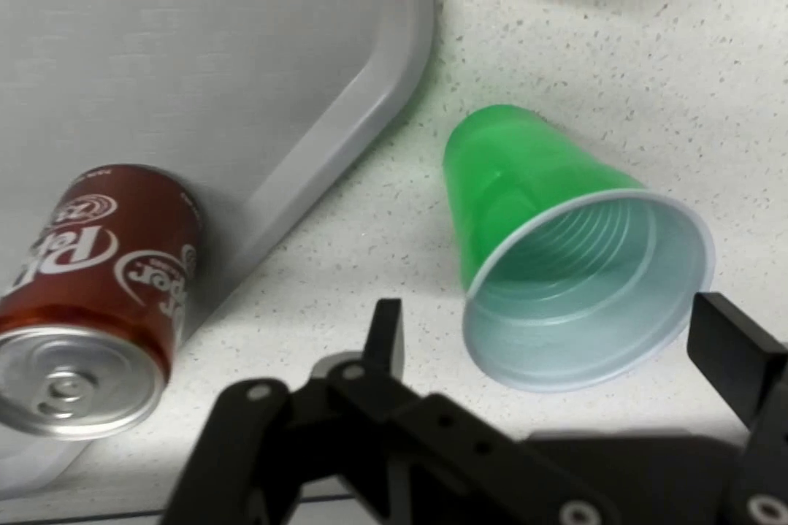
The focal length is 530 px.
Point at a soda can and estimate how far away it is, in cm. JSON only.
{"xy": [95, 284], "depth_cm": 17.3}
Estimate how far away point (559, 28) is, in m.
0.245
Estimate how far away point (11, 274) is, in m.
0.255
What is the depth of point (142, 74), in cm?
21.6
